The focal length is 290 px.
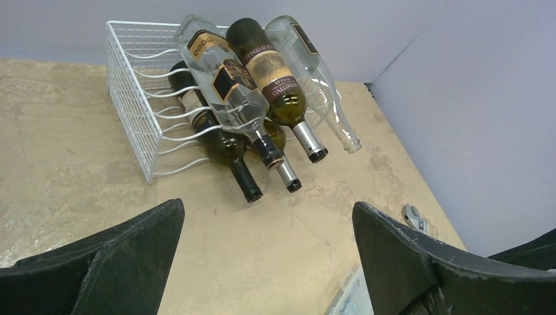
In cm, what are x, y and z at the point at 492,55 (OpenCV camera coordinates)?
(53.9, -25.6, 70.1)

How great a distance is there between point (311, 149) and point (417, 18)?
600 mm

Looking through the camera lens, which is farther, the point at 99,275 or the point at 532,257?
the point at 532,257

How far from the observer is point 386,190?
0.720 metres

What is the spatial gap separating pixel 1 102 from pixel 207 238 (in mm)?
369

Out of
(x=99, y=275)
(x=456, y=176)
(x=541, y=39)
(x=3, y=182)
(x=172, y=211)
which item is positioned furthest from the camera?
(x=456, y=176)

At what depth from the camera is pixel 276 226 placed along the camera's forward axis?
0.525 m

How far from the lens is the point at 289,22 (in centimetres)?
54.9

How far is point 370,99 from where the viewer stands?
0.921m

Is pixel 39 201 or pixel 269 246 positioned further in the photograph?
pixel 269 246

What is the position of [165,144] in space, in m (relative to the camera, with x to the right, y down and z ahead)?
(-0.202, -0.023, 0.509)

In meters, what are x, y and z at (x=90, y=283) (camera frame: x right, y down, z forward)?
(-0.049, 0.033, 0.074)

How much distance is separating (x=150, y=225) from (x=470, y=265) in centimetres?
10.4

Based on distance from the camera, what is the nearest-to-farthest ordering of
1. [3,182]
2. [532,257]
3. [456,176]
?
[532,257]
[3,182]
[456,176]

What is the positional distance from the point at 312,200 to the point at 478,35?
617 mm

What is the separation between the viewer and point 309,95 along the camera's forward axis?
0.536m

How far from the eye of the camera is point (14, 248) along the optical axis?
348 millimetres

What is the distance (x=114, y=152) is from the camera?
18.24 inches

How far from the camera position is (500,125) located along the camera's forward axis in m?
0.699

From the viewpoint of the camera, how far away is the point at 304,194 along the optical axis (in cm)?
59.3

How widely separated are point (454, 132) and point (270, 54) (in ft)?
1.979

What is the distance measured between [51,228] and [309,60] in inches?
18.82

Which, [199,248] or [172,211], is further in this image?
[199,248]
